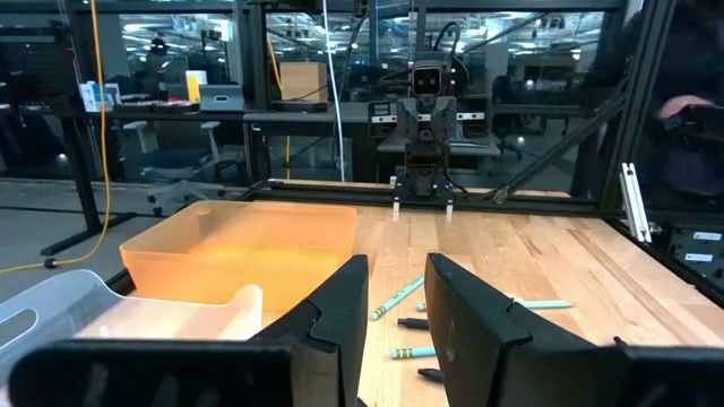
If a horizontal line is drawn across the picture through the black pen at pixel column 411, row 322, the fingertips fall above it.
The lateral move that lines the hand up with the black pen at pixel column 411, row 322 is 3.8 cm right.
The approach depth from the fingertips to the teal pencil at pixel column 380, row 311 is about 25.6 cm.
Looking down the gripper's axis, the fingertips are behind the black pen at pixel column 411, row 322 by 23.2 cm.
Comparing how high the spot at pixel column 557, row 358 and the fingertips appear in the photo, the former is lower.
